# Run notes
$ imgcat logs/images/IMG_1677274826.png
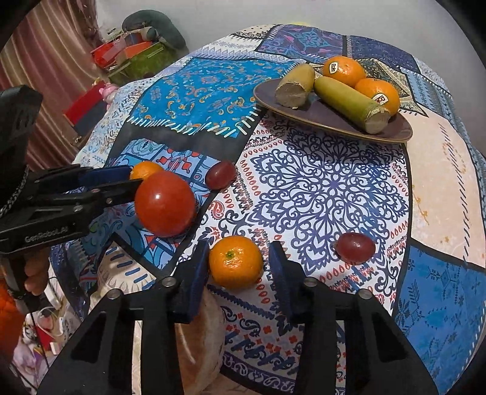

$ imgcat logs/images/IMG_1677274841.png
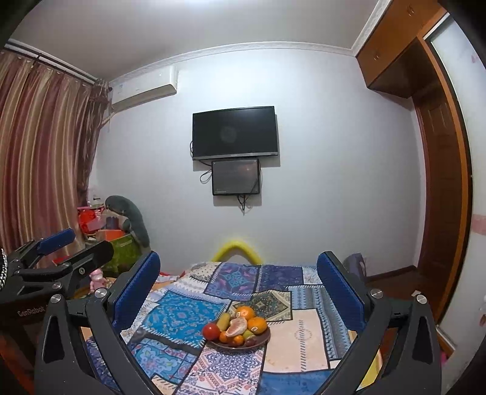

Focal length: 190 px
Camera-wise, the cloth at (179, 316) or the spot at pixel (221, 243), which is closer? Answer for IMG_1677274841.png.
cloth at (179, 316)

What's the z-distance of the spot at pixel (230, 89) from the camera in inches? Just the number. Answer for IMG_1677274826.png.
9.2

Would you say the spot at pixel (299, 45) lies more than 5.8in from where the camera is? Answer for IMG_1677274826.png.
yes

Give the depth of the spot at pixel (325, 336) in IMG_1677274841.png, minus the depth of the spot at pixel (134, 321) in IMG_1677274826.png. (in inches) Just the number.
13.1

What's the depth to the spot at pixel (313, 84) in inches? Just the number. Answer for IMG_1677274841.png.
55.8

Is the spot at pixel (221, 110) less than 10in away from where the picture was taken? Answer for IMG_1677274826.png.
yes

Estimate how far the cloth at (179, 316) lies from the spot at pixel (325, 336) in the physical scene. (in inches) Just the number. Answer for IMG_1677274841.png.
18.5

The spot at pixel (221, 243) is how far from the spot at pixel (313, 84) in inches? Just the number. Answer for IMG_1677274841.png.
67.6

